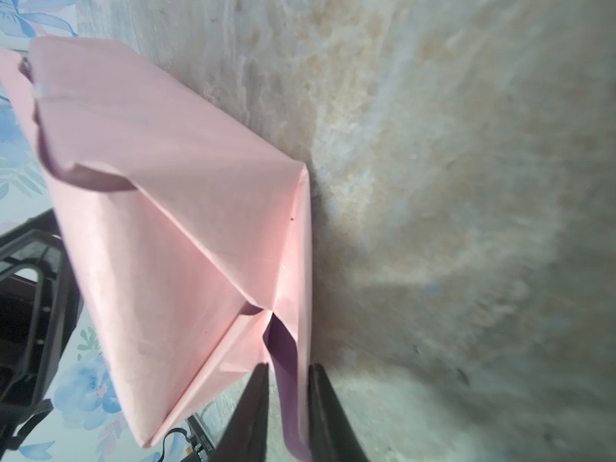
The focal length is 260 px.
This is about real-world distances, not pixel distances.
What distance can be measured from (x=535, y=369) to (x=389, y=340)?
0.127 ft

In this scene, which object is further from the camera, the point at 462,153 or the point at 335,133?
the point at 335,133

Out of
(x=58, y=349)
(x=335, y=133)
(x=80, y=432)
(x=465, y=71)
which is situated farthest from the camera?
(x=80, y=432)

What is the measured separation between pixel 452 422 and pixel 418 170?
0.074 meters

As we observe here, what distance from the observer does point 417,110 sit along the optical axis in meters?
0.070

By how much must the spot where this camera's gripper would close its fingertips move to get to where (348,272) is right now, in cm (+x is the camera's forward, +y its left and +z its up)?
(0.7, -2.3, 3.5)

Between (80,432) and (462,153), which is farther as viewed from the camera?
(80,432)

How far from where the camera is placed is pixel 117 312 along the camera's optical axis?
7.6 cm

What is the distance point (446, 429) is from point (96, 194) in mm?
119

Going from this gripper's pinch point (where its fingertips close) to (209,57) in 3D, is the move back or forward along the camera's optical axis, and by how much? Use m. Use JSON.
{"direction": "forward", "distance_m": 0.045}

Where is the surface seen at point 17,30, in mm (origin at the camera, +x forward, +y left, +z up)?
(456, 561, 365)

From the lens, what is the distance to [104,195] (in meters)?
0.059

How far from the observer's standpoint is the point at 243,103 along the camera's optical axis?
126mm

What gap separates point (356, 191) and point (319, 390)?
5.9 cm

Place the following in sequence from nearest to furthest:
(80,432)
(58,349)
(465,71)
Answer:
1. (465,71)
2. (58,349)
3. (80,432)

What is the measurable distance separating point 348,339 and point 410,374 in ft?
0.087

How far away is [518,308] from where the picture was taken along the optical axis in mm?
65

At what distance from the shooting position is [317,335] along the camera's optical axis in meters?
0.125

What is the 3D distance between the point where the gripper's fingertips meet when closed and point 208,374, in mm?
44

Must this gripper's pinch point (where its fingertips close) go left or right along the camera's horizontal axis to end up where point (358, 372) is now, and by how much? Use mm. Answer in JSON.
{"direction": "right", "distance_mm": 29}

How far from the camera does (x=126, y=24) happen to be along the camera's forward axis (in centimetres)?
23.1

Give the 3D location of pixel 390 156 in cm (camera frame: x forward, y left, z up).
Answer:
(7.8, -2.4, 2.1)

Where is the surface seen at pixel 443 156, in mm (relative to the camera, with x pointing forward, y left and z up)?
(68, -34, 18)

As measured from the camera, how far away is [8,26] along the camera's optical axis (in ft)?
1.459

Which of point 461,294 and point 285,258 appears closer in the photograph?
point 461,294

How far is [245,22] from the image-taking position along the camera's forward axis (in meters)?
0.111
